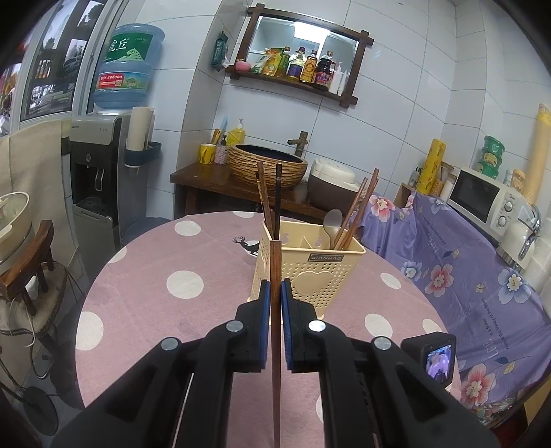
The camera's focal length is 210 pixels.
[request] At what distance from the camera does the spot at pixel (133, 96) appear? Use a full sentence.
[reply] The estimated depth of the spot at pixel (133, 96) from the camera is 57.6 cm.
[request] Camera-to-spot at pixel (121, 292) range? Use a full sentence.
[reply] From the viewpoint of this photo, the spot at pixel (121, 292) is 27.7 cm away.
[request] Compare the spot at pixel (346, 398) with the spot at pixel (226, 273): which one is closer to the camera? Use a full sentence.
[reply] The nearer to the camera, of the spot at pixel (346, 398) and the spot at pixel (226, 273), is the spot at pixel (346, 398).
